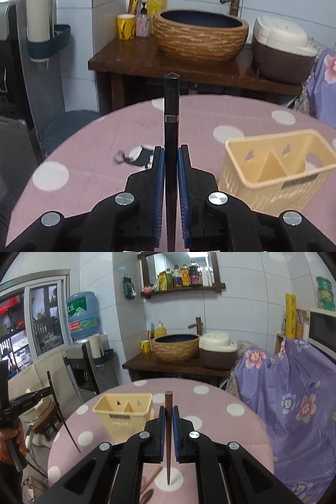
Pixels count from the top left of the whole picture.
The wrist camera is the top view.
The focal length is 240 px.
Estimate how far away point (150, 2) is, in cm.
107.8
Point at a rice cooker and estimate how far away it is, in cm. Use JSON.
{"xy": [282, 49], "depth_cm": 69.9}
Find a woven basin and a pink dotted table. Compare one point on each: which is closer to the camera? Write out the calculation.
Woven basin: pixel (199, 33), depth ≈ 77.0 cm
Pink dotted table: pixel (93, 142), depth ≈ 46.1 cm
Compare the depths: 46.1 < 77.0
Answer: pink dotted table
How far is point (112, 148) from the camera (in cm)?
45.4
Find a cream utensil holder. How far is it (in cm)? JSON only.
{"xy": [280, 166], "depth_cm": 26.3}
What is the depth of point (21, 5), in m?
0.591
